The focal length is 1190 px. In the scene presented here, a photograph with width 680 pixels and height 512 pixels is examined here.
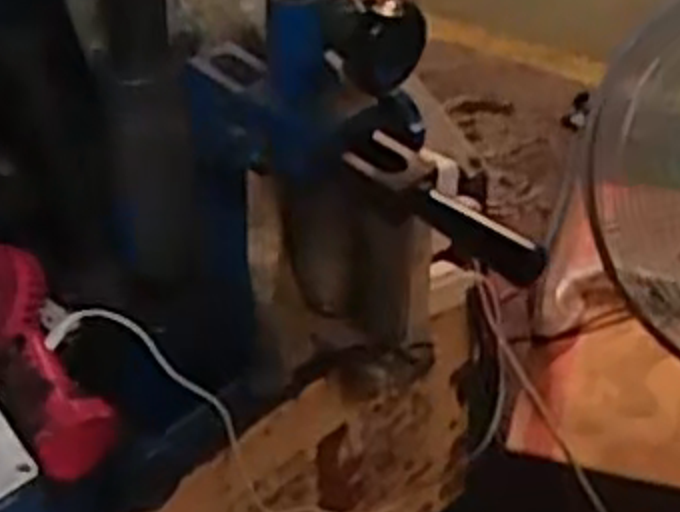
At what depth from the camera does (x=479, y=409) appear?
131.1 centimetres

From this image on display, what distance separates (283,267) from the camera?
0.994 meters

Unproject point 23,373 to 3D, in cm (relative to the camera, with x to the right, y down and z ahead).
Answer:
(-23.9, 8.9, 88.7)

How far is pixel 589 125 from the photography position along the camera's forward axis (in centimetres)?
144.6

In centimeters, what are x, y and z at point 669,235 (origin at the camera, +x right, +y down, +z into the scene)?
(42.3, -3.0, 160.2)

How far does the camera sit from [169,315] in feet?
3.166

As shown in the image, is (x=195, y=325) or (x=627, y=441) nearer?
(x=195, y=325)

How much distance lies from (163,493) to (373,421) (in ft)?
0.918

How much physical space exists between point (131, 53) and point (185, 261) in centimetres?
19.9

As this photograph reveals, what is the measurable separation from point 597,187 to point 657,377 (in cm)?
24.6

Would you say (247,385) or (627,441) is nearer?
(247,385)

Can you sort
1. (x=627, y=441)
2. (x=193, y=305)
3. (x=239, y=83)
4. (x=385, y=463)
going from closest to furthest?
(x=239, y=83) → (x=193, y=305) → (x=385, y=463) → (x=627, y=441)

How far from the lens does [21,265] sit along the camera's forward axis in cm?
95.9

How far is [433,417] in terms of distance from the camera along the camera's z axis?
4.079 feet

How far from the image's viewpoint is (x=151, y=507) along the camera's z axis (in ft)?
3.020

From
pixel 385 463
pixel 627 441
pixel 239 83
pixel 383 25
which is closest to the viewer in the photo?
pixel 383 25

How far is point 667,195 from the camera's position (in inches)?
61.72

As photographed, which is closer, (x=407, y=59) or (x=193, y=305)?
(x=407, y=59)

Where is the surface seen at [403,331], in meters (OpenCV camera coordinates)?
(0.054, 0.065, 1.072)

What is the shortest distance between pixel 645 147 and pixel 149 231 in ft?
2.430

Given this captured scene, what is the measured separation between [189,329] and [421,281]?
22.1cm

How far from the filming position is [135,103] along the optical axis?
2.817 feet

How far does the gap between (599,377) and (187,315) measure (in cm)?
73.4
